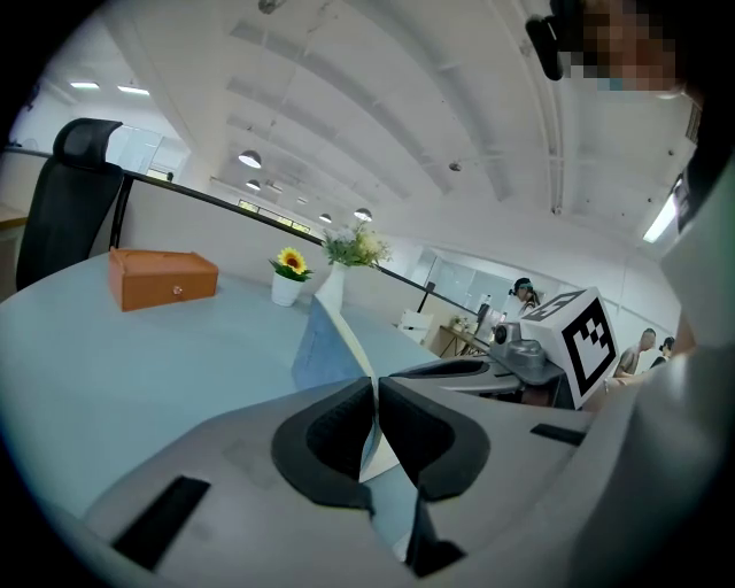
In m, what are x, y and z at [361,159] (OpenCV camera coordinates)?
(-0.261, -3.361, 3.698)

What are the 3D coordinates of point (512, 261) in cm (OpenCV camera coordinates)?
(267.4, -60.6, 272.9)

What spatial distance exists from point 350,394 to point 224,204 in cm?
76.6

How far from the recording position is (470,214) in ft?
11.450

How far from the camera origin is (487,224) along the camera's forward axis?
125.64 inches

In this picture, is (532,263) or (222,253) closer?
(222,253)

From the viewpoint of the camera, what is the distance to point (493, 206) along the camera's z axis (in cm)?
313.1

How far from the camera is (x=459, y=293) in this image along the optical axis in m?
4.366

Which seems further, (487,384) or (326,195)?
(326,195)

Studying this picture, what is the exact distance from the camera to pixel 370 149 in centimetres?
334.9

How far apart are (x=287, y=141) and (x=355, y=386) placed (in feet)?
17.910

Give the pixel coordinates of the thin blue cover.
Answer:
[324, 346]

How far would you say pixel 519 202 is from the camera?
8.936 feet

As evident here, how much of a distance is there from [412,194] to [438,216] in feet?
3.867

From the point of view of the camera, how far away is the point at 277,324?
407mm

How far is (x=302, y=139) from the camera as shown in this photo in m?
3.237

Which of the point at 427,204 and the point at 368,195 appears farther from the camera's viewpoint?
the point at 368,195

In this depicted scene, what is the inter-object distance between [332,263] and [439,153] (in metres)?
3.776
